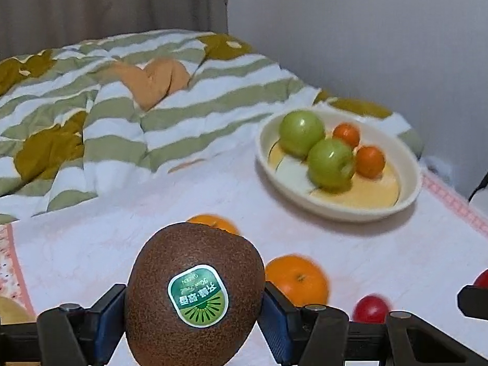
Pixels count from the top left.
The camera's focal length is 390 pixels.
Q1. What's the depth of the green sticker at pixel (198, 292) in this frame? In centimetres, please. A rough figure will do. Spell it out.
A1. thirteen centimetres

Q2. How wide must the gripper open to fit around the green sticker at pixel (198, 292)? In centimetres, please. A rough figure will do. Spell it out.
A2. two centimetres

